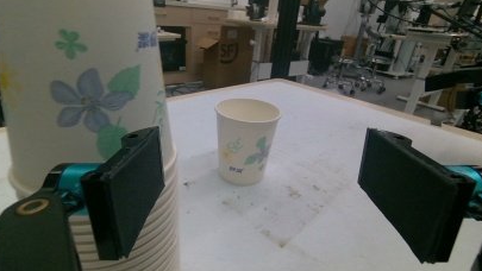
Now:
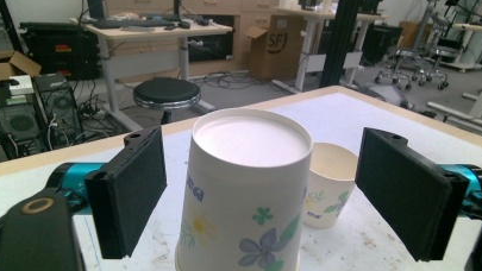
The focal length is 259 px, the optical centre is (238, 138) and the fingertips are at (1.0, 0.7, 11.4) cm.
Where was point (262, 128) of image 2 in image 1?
out of view
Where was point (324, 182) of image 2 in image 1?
[237, 126]
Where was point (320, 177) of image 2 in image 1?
[232, 121]
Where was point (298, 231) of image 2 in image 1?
[143, 93]
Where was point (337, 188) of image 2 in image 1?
[253, 133]
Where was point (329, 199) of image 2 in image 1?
[246, 147]
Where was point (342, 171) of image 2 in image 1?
[257, 115]
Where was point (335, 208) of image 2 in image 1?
[255, 159]
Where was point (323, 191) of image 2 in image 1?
[239, 139]
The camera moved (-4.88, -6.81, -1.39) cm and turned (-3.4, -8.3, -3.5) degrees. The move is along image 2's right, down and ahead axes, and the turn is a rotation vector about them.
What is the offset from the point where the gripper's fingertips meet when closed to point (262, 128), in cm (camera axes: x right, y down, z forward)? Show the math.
Match in image 1: out of view, so can't triangulate
Estimated depth ≈ 12.3 cm
Right of the camera = (x - centre x) · depth / focal length = (262 - 238) · 12.3 / 259 = 1.1 cm
Down from the camera = (y - centre y) · depth / focal length = (128 - 138) · 12.3 / 259 = -0.5 cm
From the fingertips = (right, down, depth) - fingertips = (1.1, -0.5, 12.3) - (1.0, 0.7, 11.4) = (0.1, -1.2, 0.9) cm
Between the fingers? maybe
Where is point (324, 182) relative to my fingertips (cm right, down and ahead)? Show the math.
Match in image 1: (237, 126)
Lens distortion: small
Corrected for the turn = (237, 126) rotated by (3.4, 8.3, 3.5) degrees = (276, 111)
Shift in y = 111 - 182 = -71 px
Pixels from centre = 111 - 138 = -27 px
Depth = (focal length · move down - pixels from centre · move ahead) / shift = (259 · (-6.81) - (-27) · (-1.39)) / (-71) = (-1763.79 - 37.53) / (-71) = -1801.32 / (-71) = 25.4 cm
Right of the camera = (x - centre x) · depth / focal length = (324 - 238) · 25.4 / 259 = 8.4 cm
Down from the camera = (y - centre y) · depth / focal length = (182 - 138) · 25.4 / 259 = 4.3 cm
From the fingertips = (right, down, depth) - fingertips = (8.4, 4.3, 25.4) - (1.0, 0.7, 11.4) = (7.4, 3.6, 14.0) cm
Between the fingers? no
